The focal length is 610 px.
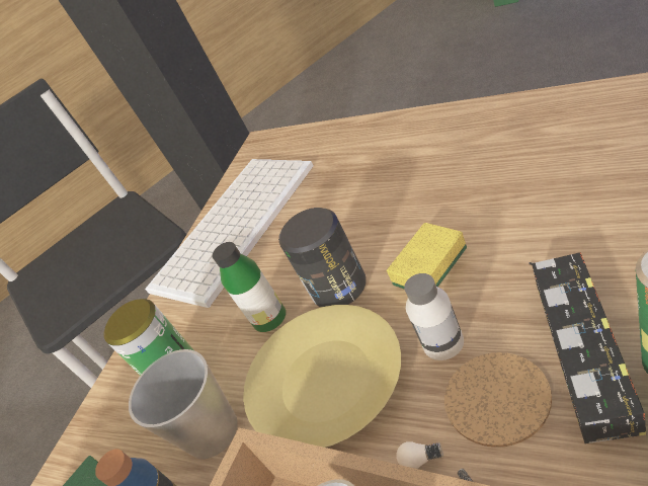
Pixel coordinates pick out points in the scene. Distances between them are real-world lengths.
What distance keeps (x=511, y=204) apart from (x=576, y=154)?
112mm

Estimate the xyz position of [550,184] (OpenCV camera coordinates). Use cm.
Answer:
(28.4, -7.3, 76.2)

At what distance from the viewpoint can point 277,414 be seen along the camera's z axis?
0.66 m

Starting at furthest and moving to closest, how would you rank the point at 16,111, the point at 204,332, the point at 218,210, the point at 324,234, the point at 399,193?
the point at 16,111 → the point at 218,210 → the point at 399,193 → the point at 204,332 → the point at 324,234

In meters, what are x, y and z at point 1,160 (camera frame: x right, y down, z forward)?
(-0.837, -0.214, 1.578)

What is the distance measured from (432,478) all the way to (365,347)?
0.724ft

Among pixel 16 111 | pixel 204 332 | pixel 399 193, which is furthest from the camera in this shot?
pixel 16 111

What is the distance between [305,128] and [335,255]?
1.509 feet

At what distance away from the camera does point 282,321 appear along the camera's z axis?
2.522ft

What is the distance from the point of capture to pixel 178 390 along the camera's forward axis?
68.3cm

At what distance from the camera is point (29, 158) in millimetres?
1617

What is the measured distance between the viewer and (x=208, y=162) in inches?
61.41

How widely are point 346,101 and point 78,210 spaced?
4.109 ft

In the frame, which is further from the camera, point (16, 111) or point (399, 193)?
point (16, 111)

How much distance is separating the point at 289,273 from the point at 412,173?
0.23 m

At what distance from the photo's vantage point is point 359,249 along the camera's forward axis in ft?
2.66

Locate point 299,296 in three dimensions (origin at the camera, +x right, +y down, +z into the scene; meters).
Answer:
(-0.032, 0.069, 0.790)

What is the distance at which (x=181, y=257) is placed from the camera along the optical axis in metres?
0.93

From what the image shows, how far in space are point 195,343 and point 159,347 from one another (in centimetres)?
11.5

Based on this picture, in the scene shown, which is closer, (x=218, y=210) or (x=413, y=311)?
(x=413, y=311)

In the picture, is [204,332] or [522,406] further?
[204,332]

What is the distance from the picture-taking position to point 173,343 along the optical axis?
0.70m

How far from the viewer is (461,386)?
60.4 centimetres
